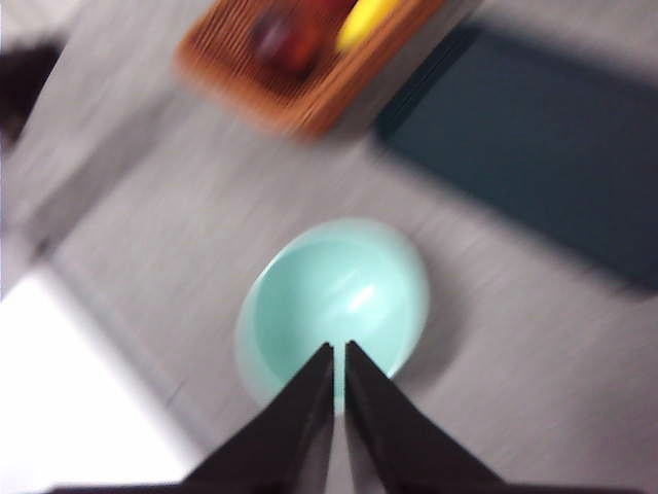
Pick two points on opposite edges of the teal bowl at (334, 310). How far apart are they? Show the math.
Physical span ≈ 16.6 cm
Opposite edges: (241, 374), (420, 257)
Span in pixels = √((420 - 241)² + (374 - 257)²) = 214 px
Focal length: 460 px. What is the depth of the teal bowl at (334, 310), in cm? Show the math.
Depth = focal length · physical span / span in pixels = 460 · 16.6 / 214 = 35.7 cm
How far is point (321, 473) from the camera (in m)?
0.10
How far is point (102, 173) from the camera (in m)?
0.50
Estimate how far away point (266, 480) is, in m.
0.07
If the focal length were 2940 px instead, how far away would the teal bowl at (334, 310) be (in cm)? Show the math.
Depth = focal length · physical span / span in pixels = 2940 · 16.6 / 214 = 228.1 cm
